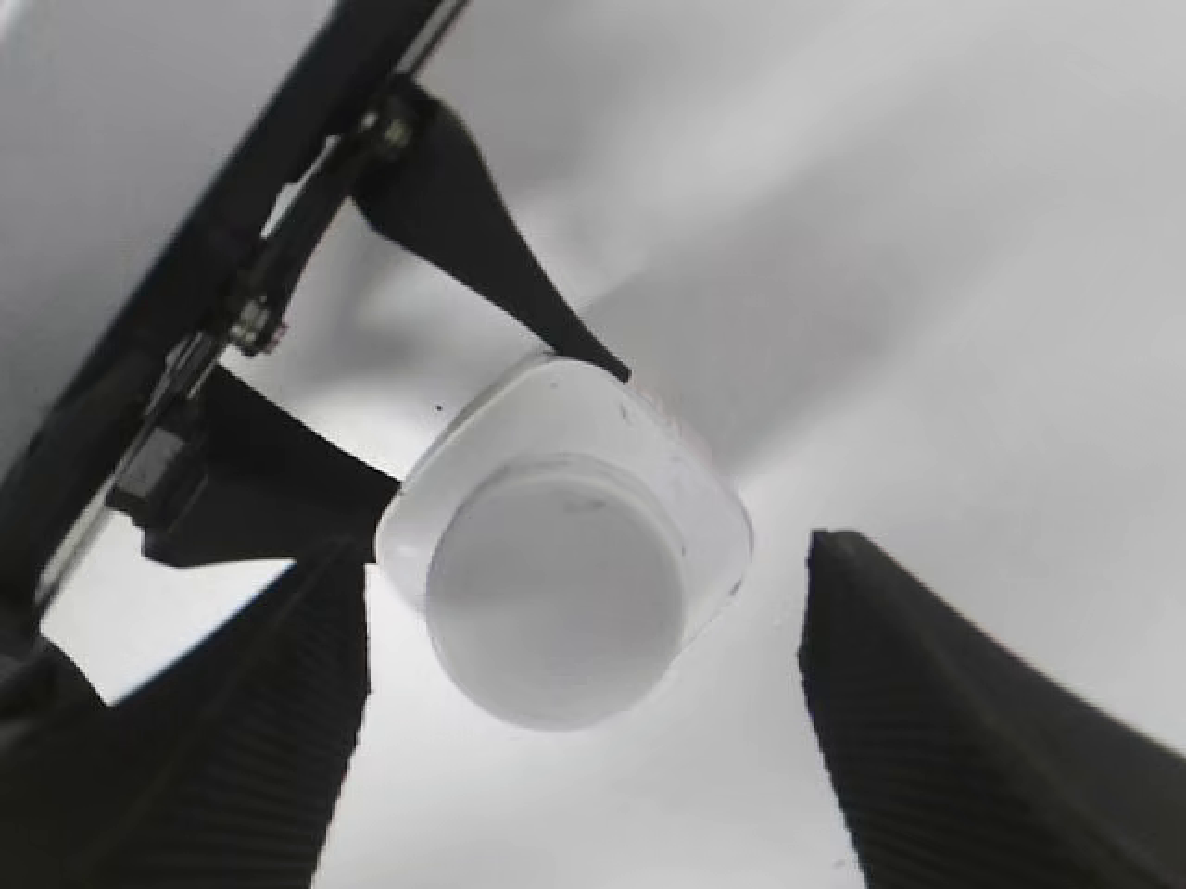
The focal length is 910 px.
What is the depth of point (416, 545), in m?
0.165
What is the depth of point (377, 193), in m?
0.160
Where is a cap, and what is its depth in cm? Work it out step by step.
Position in the image: (551, 591)
Opposite edges: (555, 458), (555, 728)
Size in the image = 728 - 458 = 270 px
Real size: about 4.1 cm
Distance = focal length * real size / size in the image = 910 * 4.1 / 270 = 13.8 cm
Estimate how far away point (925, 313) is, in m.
0.255
